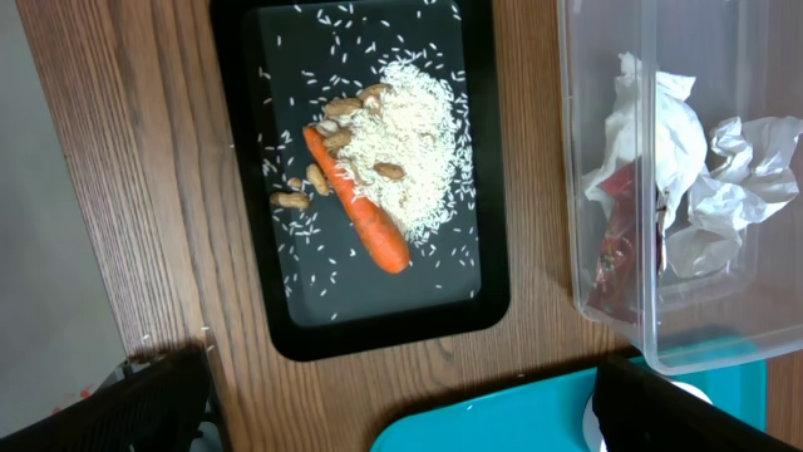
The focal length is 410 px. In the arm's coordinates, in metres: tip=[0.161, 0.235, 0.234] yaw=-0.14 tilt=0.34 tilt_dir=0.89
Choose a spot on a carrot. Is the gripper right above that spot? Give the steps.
Carrot: pixel (383, 240)
Spot straight below the gripper: (348, 221)
Error right in the image: about 0.026 m
Error up in the image: about -0.012 m
Image right, in the arm's axes = (cos(yaw), sin(yaw)) = (cos(-0.14), sin(-0.14)) = (0.990, -0.140)
Image up, in the arm's axes = (-sin(yaw), cos(yaw)) = (0.140, 0.990)
Move = error right * image right + error up * image up = 0.026 * (0.990, -0.140) + (-0.012) * (0.140, 0.990) = (0.024, -0.016) m
New position = tip + move = (0.161, 0.235) + (0.024, -0.016) = (0.185, 0.219) m
Distance to move = sqrt(0.024^2 + (-0.016)^2) = 0.029 m
Lined up (within 0.02 m)? 0.029 >= 0.02, so no
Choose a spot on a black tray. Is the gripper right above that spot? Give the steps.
Black tray: pixel (380, 309)
Spot straight below the gripper: (348, 221)
Error right in the image: about 0.027 m
Error up in the image: about -0.076 m
Image right, in the arm's axes = (cos(yaw), sin(yaw)) = (cos(-0.14), sin(-0.14)) = (0.990, -0.140)
Image up, in the arm's axes = (-sin(yaw), cos(yaw)) = (0.140, 0.990)
Move = error right * image right + error up * image up = 0.027 * (0.990, -0.140) + (-0.076) * (0.140, 0.990) = (0.016, -0.079) m
New position = tip + move = (0.161, 0.235) + (0.016, -0.079) = (0.177, 0.156) m
Distance to move = sqrt(0.016^2 + (-0.079)^2) = 0.081 m
Lined up (within 0.02 m)? 0.081 >= 0.02, so no
